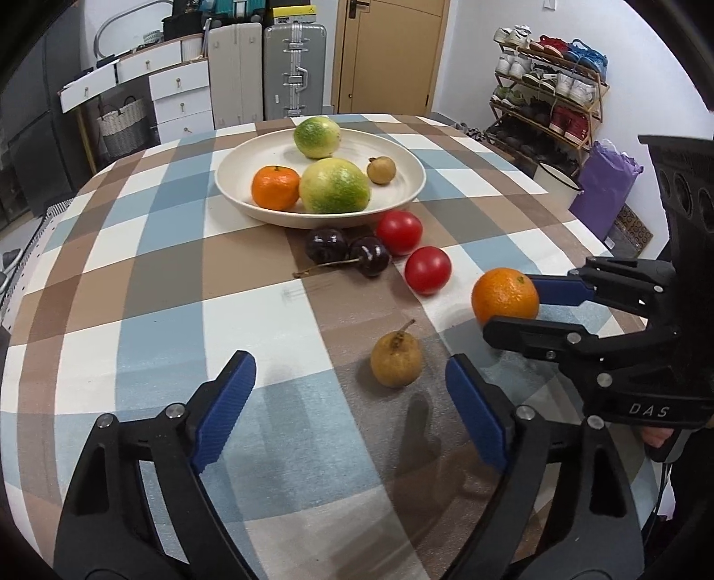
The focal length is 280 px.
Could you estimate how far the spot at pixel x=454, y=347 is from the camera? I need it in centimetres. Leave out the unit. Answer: 15.9
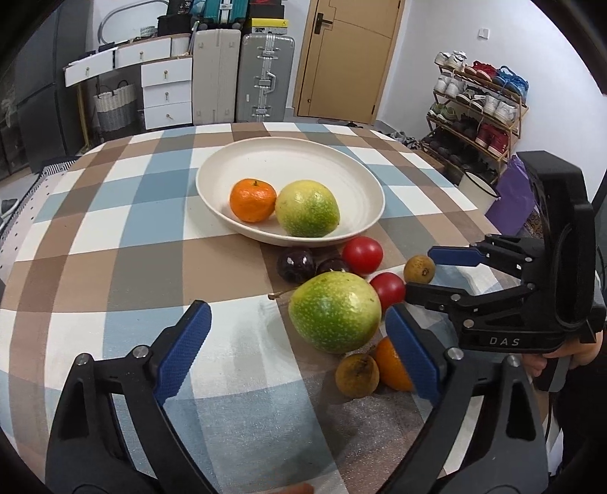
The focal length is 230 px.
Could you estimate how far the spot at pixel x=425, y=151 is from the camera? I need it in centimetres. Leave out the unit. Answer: 158.1
